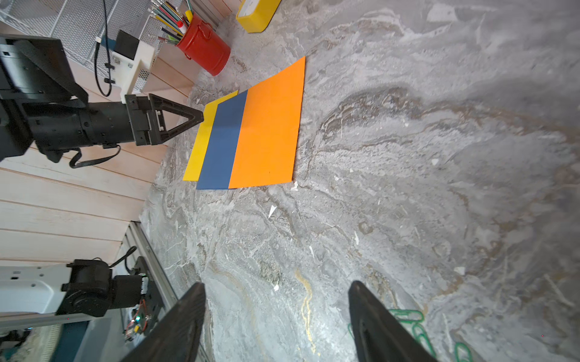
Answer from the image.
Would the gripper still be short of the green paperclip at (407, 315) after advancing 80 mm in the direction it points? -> no
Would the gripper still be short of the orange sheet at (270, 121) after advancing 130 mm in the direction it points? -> yes
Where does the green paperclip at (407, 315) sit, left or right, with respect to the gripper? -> right
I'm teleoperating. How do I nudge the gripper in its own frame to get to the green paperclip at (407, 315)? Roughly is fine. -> 107 mm to the right, 83 mm down, 41 mm forward
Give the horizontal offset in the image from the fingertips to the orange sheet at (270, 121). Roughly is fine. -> 17 mm to the left
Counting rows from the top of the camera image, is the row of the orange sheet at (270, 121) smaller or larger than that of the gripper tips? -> smaller
